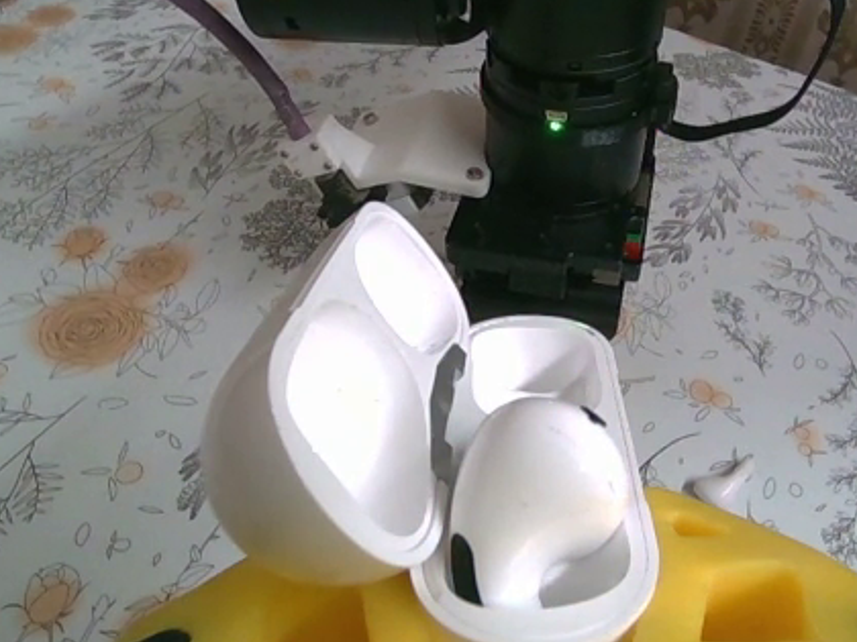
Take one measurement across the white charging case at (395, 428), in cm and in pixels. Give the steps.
Actual size ≈ 3.8 cm
Opposite edges: (252, 342), (654, 583)
Size in the image = √((654 − 252)² + (583 − 342)²) = 469 px
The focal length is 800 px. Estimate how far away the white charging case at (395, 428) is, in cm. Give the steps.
Distance from the camera = focal length × actual size / size in the image = 800 × 3.8 / 469 = 6.5 cm
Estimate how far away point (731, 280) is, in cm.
42.1
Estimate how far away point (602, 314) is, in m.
0.29
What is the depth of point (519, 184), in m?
0.28
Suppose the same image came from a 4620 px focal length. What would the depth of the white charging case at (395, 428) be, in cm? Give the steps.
Distance from the camera = focal length × actual size / size in the image = 4620 × 3.8 / 469 = 37.4 cm
